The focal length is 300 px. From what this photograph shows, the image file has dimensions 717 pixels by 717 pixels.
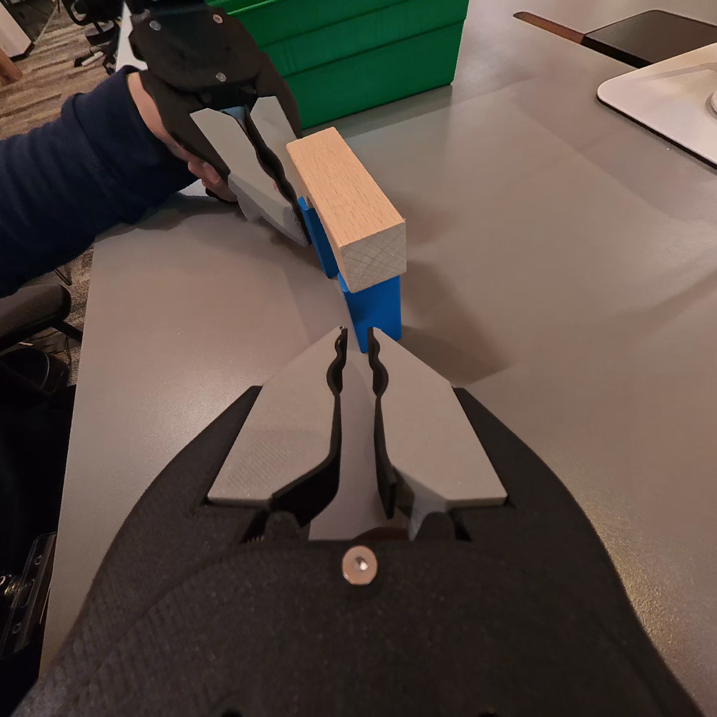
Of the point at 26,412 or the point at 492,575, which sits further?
the point at 26,412

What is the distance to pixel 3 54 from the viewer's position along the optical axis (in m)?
3.155

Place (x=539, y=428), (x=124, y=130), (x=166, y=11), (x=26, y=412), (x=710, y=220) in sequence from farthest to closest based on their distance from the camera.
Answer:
1. (x=26, y=412)
2. (x=124, y=130)
3. (x=710, y=220)
4. (x=166, y=11)
5. (x=539, y=428)

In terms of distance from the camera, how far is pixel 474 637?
0.042m

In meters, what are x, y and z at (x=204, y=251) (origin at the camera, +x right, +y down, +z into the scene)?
(-0.140, -0.097, 0.273)

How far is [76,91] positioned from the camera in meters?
2.867

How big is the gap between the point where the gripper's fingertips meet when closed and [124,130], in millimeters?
289

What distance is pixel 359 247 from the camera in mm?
122

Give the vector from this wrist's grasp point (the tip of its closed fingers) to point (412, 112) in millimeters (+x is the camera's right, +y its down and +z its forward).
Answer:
(60, -259, 182)

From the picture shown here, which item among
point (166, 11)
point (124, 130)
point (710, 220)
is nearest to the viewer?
point (166, 11)

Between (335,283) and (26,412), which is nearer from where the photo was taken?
(335,283)

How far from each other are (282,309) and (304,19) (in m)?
0.269

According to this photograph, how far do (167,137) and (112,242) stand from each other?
12.2 centimetres

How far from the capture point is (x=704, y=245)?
0.199m

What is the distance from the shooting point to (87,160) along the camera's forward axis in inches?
10.40

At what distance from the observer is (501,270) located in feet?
0.704

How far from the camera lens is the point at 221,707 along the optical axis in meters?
0.037

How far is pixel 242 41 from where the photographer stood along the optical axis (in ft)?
0.667

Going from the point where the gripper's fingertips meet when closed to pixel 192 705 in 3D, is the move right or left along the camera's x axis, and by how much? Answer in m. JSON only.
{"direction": "left", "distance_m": 0.020}

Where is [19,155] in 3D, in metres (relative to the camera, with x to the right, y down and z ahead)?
(-0.296, -0.177, 0.263)

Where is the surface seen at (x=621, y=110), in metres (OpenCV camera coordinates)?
(0.241, -0.227, 0.275)

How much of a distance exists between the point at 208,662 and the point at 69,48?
622.0 cm

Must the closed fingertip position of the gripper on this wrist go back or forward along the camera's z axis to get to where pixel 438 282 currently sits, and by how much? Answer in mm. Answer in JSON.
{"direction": "forward", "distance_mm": 65}

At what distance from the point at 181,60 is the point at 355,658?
0.291 meters

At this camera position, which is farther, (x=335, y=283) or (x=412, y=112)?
(x=412, y=112)

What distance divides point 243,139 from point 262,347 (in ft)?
0.456

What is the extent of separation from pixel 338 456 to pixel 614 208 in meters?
0.283
